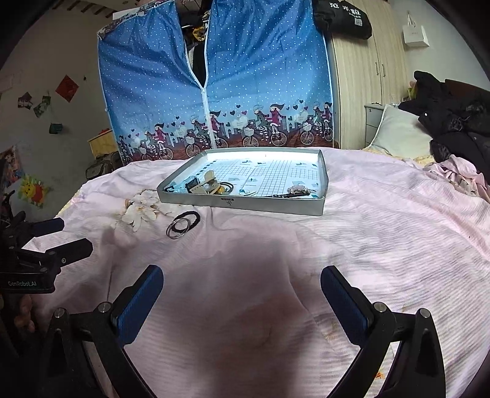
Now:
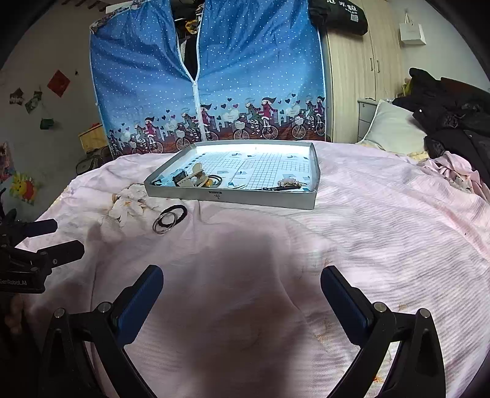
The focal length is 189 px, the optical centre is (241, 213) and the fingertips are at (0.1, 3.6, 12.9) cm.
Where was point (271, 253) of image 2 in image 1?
[281, 257]
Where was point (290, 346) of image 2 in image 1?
[299, 344]
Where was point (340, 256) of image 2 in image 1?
[347, 260]
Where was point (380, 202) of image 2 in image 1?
[386, 208]
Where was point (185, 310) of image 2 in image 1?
[198, 311]
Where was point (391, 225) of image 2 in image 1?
[396, 230]
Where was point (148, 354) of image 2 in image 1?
[163, 353]
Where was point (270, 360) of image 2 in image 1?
[280, 358]
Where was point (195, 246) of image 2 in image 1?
[208, 251]
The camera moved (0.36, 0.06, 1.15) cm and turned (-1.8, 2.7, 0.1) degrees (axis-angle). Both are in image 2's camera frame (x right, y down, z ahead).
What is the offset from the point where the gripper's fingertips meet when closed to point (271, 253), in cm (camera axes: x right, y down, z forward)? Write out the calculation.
In image 1: (281, 257)
Lens distortion: small
With the camera's turn undone = (281, 257) rotated by (1.8, -2.7, -0.1) degrees = (272, 250)
Disparity in y = 250 - 253 = -3 px, too small to triangulate
Estimated depth ≈ 21.2 cm
Right of the camera = (x - centre x) * depth / focal length = (271 - 241) * 21.2 / 189 = 3.4 cm
Down from the camera = (y - centre y) * depth / focal length = (253 - 213) * 21.2 / 189 = 4.5 cm
From the fingertips = (right, down, depth) - fingertips = (3.4, 4.5, 21.2) - (0.1, 3.6, 12.9) = (3.3, 0.9, 8.3) cm
Is that point where the fingertips would close? no
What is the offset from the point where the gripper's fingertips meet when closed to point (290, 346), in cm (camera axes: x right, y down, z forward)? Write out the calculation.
In image 1: (299, 344)
Lens distortion: too large to triangulate
Estimated depth ≈ 12.0 cm
Right of the camera ≈ 3.9 cm
Down from the camera ≈ 10.6 cm
From the fingertips = (right, down, depth) - fingertips = (3.9, 10.6, 12.0) - (0.1, 3.6, 12.9) = (3.8, 7.0, -0.9) cm
Is that point where the fingertips would close? no
